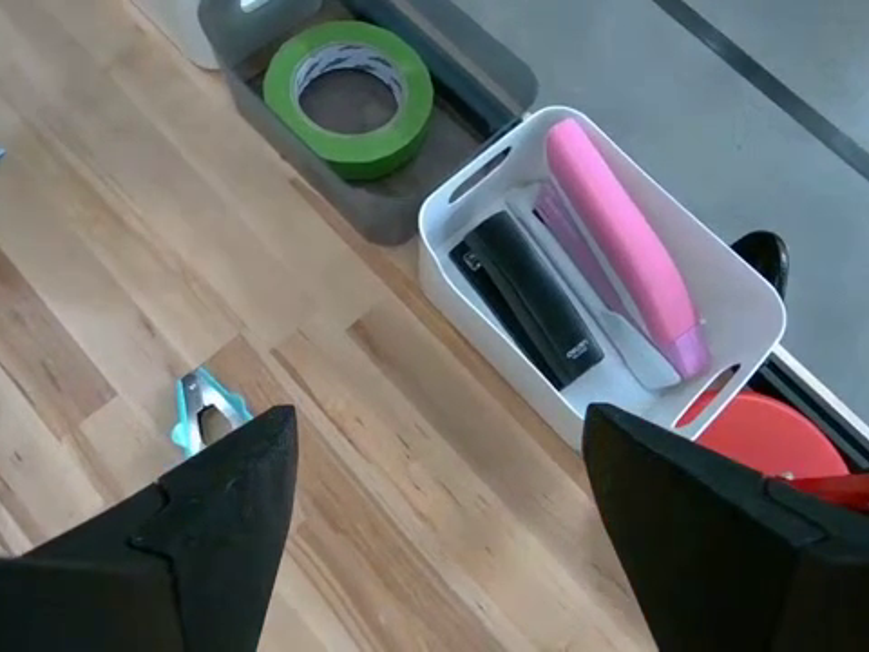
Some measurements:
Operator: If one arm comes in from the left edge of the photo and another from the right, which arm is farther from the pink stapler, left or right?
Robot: Left.
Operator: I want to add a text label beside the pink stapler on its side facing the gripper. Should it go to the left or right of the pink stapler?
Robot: Left.
